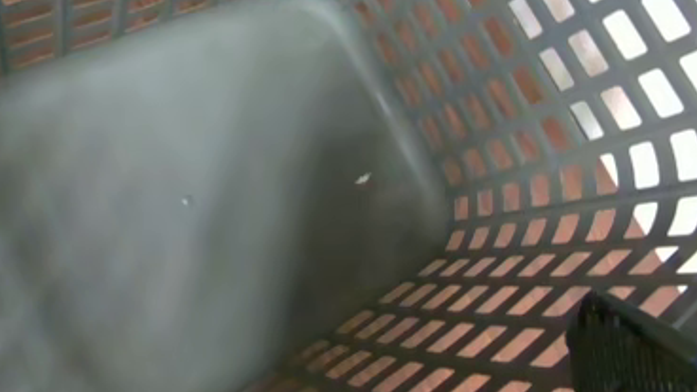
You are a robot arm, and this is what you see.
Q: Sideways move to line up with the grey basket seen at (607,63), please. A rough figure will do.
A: right by 19 cm
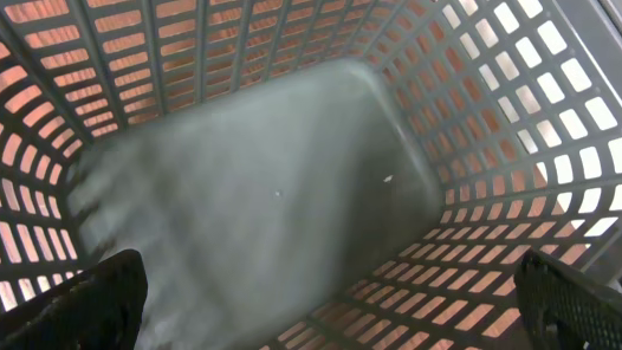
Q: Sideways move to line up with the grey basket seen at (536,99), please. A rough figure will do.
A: right by 18 cm
